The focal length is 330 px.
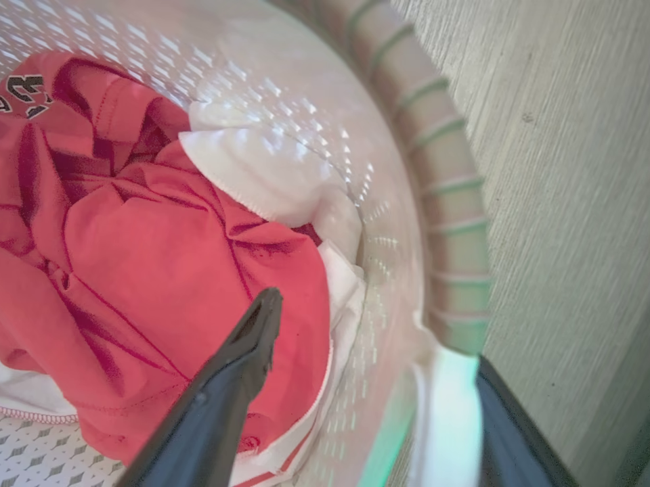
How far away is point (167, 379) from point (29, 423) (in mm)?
110

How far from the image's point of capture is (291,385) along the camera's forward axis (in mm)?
157

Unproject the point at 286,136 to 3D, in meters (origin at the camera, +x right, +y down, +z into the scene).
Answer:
(-0.017, -0.047, 0.149)

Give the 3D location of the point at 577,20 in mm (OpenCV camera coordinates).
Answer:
(155, -137, 190)

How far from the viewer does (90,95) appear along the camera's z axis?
15.9 centimetres

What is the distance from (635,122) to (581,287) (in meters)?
0.106

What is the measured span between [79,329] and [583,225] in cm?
27.9

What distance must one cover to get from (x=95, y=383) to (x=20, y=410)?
3.70 inches

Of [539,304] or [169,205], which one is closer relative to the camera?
[169,205]

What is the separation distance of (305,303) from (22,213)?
0.459 ft

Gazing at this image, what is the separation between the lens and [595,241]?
196 millimetres

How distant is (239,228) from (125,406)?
93 millimetres

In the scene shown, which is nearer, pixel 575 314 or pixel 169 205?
pixel 169 205

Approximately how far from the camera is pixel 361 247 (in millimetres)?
165

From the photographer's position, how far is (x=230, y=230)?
16.1 centimetres

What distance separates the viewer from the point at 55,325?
147 mm

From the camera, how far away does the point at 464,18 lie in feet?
0.664

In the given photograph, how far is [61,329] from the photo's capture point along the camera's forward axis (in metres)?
0.148

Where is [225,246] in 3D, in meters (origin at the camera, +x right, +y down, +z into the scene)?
(-0.047, 0.001, 0.162)

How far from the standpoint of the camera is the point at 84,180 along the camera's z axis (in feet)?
0.558
